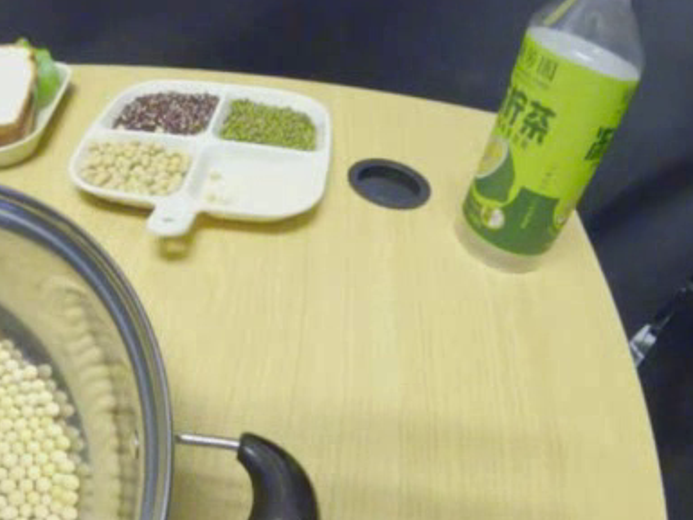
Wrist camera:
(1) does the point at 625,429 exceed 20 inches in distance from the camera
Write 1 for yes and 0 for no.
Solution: 0
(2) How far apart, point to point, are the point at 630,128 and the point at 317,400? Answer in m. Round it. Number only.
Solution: 0.58
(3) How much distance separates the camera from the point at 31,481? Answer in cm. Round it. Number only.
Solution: 19
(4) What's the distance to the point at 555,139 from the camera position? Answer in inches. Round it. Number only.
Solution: 11
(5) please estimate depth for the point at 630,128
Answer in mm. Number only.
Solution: 624
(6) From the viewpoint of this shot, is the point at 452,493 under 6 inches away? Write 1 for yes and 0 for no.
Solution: 0
